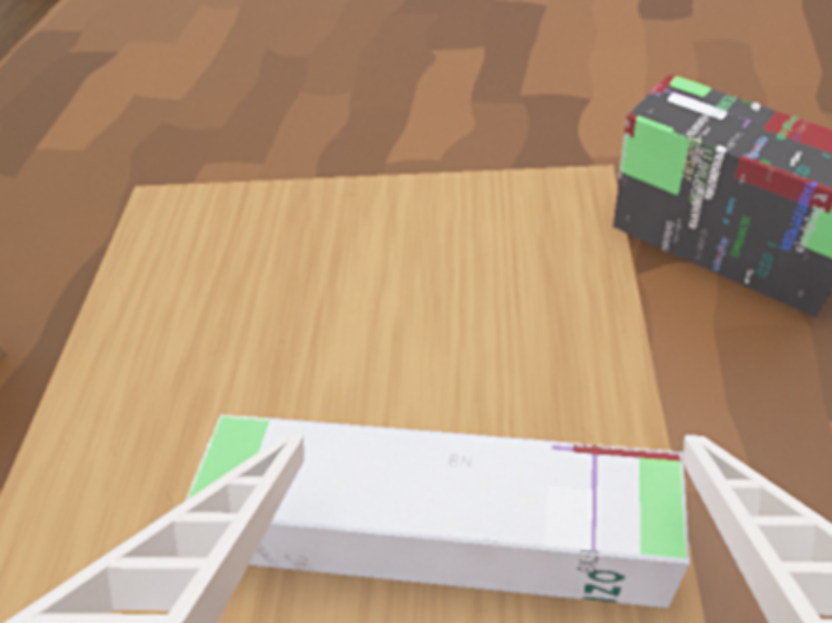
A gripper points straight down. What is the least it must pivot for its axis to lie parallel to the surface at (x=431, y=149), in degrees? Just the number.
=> 90
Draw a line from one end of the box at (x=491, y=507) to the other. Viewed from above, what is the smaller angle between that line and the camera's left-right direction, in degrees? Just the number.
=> 10
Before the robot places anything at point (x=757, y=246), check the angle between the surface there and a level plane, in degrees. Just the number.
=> 90
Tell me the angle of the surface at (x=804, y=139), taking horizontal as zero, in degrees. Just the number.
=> 0
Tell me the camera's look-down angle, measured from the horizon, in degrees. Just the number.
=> 50
